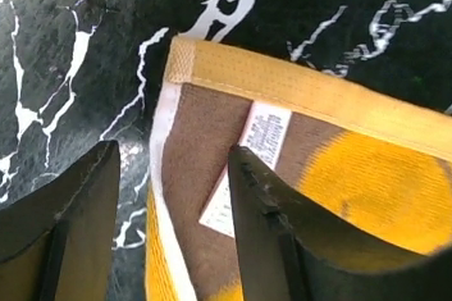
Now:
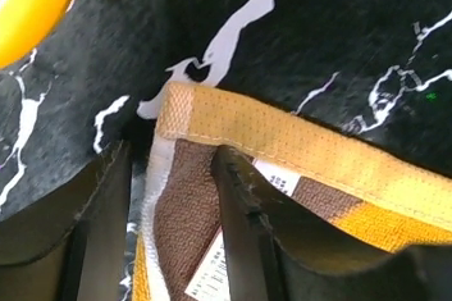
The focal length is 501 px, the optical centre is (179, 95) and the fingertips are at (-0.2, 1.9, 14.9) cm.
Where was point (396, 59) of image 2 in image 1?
out of view
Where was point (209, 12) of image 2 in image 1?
out of view
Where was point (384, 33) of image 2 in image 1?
out of view
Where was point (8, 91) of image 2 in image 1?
[64, 24]
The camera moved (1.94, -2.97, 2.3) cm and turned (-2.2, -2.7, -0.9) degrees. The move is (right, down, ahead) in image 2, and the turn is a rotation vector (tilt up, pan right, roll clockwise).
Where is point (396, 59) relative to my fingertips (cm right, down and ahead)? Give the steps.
Same point in image 1: out of view, so can't triangulate
Depth by eye: about 14.3 cm
Right of the camera = (x - centre x) * depth / focal length = (396 - 179) * 14.3 / 501 = 6.2 cm
Down from the camera = (y - centre y) * depth / focal length = (59 - 95) * 14.3 / 501 = -1.0 cm
Offset = (right, down, depth) - fingertips = (6.2, -1.0, 14.3) - (-0.2, 1.9, 14.9) = (6.4, -2.9, -0.6) cm
If I closed now, would that point be between the fingertips? no
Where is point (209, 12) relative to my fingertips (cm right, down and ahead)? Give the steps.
Same point in image 1: out of view, so can't triangulate
Depth by eye: about 13.8 cm
Right of the camera = (x - centre x) * depth / focal length = (209 - 179) * 13.8 / 501 = 0.8 cm
Down from the camera = (y - centre y) * depth / focal length = (12 - 95) * 13.8 / 501 = -2.3 cm
Offset = (right, down, depth) - fingertips = (0.8, -2.3, 13.8) - (-0.2, 1.9, 14.9) = (1.0, -4.2, -1.1) cm
If I closed now, would that point be between the fingertips? no
